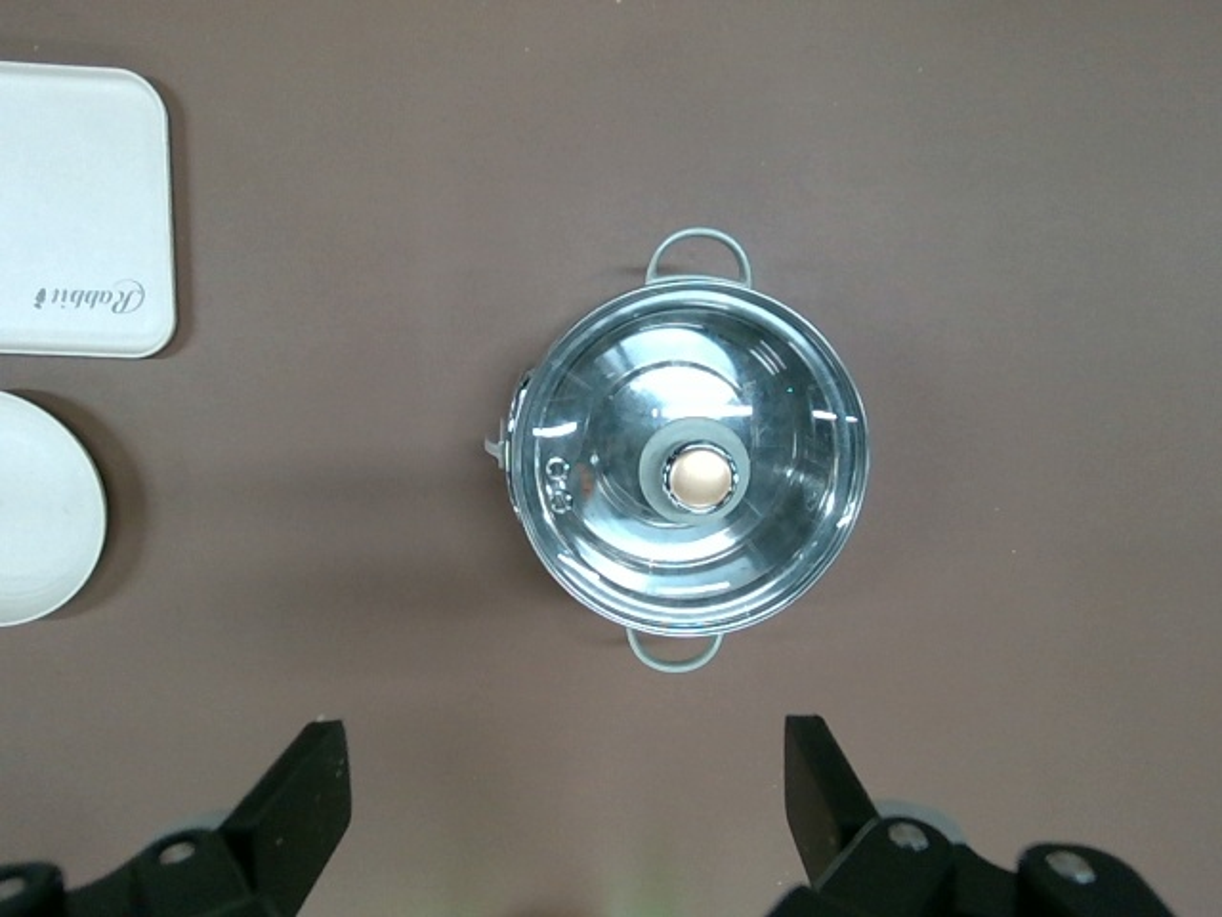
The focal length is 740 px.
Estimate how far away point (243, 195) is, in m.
0.589
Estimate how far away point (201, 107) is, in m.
0.578
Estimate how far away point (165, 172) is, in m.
0.580
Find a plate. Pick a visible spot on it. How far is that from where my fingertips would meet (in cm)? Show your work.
Where the fingertips would meet: pixel (567, 730), depth ≈ 16.4 cm
Plate: pixel (52, 501), depth ≈ 61.1 cm
Forward = object depth - fingertip depth = 61.1 - 16.4 = 44.7 cm
Right of the fingertips ≈ -46.0 cm
Down from the fingertips ≈ -2.6 cm
Straight-line distance = √(forward² + right² + down²) = √(44.7² + (-46.0)² + (-2.6)²) = 64.2 cm
